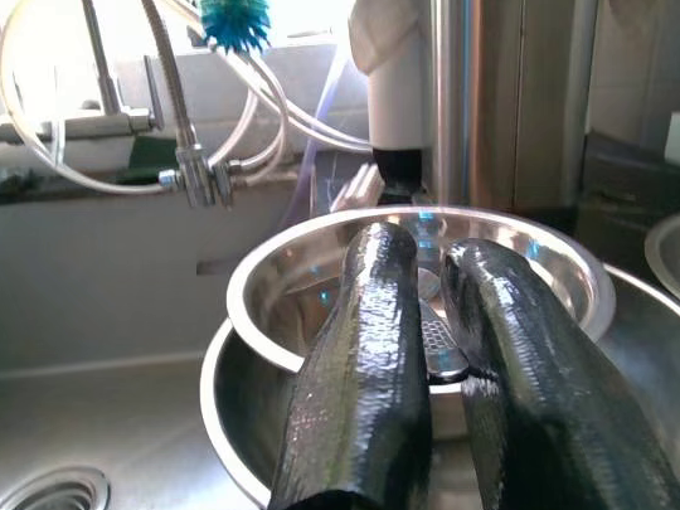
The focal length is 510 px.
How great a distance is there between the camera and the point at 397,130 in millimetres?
471

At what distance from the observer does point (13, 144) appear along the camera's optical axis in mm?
552

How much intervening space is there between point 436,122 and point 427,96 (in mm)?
36

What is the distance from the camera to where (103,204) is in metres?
0.567

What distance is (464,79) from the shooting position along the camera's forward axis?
13.14 inches

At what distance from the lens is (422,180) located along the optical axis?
43.1cm

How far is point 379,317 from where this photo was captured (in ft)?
0.218

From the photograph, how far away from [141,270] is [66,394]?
184 millimetres

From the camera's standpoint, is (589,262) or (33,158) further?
(33,158)

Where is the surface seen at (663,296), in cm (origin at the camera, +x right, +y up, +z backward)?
(13.6, -1.8, -20.6)

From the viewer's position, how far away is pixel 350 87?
0.547m

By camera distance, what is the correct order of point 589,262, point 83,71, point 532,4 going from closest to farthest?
point 589,262 < point 532,4 < point 83,71

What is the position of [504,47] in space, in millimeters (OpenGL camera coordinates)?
(109, 138, -320)

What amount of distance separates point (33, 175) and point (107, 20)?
20.0cm

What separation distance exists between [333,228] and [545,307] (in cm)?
17.7

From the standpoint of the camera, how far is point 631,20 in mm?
440

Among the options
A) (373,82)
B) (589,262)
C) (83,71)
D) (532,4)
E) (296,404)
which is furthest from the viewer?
(83,71)

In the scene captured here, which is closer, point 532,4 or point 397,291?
point 397,291

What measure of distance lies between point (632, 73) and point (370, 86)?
368 millimetres

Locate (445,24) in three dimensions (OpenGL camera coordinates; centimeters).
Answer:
(7.0, 15.4, -32.5)

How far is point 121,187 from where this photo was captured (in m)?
0.545

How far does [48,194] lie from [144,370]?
0.244 m

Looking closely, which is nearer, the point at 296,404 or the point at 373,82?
the point at 296,404
